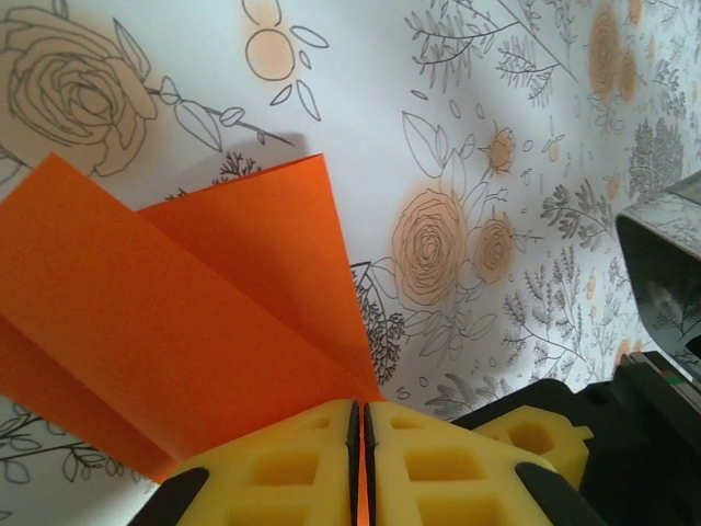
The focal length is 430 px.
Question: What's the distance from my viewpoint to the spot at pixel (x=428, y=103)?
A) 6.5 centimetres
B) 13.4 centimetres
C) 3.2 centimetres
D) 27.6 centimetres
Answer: B) 13.4 centimetres

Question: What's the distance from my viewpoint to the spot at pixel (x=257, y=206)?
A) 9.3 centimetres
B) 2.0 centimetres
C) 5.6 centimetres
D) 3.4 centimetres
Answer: A) 9.3 centimetres

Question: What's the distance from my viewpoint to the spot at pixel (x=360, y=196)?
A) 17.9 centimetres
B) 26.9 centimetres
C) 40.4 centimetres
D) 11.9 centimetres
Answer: D) 11.9 centimetres

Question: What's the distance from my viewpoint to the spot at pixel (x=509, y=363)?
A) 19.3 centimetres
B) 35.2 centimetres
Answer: A) 19.3 centimetres

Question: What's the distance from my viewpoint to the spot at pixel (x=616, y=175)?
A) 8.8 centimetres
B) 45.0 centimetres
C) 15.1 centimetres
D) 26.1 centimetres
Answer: D) 26.1 centimetres

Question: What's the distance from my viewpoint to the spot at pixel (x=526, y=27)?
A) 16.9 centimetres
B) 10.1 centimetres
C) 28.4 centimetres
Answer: A) 16.9 centimetres

